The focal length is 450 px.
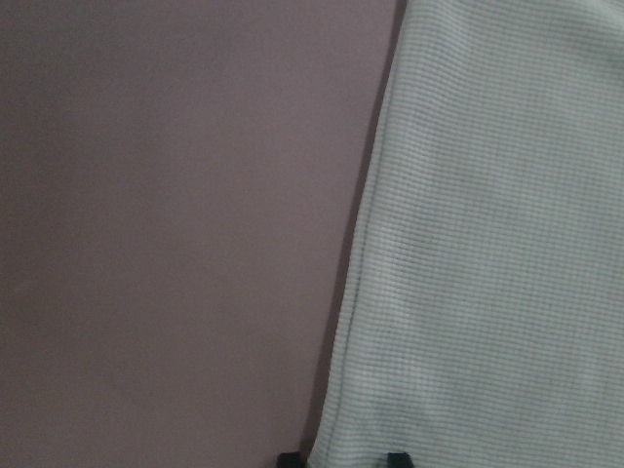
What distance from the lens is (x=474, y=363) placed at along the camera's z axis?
16.0 centimetres

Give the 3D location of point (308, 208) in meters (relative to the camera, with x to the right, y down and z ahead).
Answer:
(-0.001, -0.010, 0.158)

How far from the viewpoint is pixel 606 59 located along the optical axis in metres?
0.165

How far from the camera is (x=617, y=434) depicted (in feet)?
0.525

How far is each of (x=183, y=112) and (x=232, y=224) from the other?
4.2 centimetres

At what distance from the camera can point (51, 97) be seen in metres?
0.155

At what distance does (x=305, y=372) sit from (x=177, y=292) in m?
0.052

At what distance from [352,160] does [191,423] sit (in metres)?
0.106

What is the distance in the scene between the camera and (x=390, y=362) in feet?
0.509

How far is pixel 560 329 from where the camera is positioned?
162mm

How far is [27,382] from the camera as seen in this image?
15.2 centimetres

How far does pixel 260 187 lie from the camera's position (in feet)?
0.517

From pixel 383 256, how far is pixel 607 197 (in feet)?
0.279

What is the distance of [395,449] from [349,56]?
0.138 m

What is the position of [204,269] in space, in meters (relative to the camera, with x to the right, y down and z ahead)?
(-0.037, 0.011, 0.156)

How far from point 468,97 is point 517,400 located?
0.109 metres

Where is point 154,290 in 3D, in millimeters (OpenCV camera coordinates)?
(-54, 18, 155)

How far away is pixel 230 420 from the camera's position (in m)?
0.155
